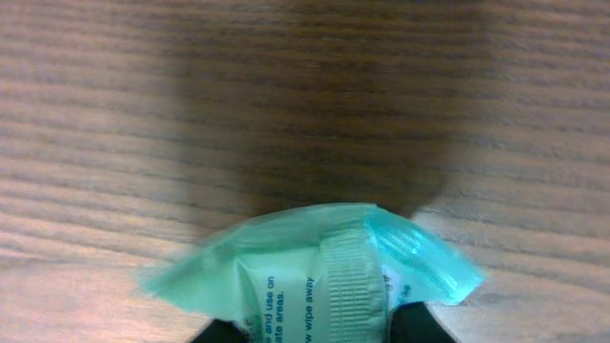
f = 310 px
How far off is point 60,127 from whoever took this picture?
8.9 cm
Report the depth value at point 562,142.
8.1 cm
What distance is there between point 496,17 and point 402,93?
2.7 cm
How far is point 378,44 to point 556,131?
5.2 cm
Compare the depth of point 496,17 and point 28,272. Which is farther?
point 28,272
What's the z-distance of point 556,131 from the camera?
8.0 cm
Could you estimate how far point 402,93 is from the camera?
8.0 cm
